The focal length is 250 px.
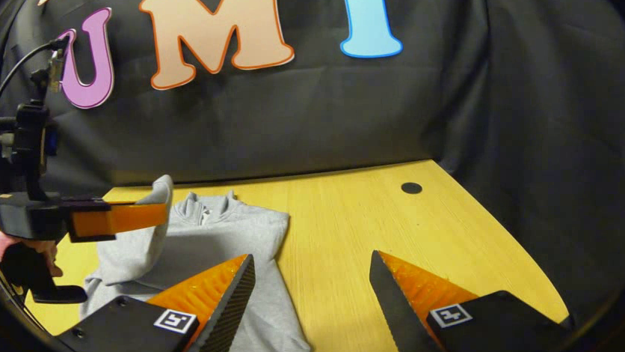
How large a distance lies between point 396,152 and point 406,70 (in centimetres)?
26.7

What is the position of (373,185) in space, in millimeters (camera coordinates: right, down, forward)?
(152, 28, 585)

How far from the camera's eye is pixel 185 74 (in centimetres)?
46.5

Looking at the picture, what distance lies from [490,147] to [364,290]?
0.750m

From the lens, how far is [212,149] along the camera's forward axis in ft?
1.899

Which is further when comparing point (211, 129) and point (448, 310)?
point (211, 129)

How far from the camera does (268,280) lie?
12.36 inches

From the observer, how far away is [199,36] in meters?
0.423

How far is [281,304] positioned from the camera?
27.6cm

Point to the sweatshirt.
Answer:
(255, 303)

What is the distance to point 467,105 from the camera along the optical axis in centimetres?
63.5

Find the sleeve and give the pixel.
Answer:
(148,242)

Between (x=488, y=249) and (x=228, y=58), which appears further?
(x=228, y=58)

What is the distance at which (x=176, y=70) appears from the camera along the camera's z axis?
45.2cm

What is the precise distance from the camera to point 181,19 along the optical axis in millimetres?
385

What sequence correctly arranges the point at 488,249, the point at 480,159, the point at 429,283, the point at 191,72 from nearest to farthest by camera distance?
the point at 429,283 → the point at 488,249 → the point at 191,72 → the point at 480,159

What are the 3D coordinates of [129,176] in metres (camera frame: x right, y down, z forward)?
(-0.559, 0.014, 0.581)

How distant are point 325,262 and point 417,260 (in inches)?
6.21

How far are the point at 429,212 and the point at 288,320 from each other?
37.7 cm
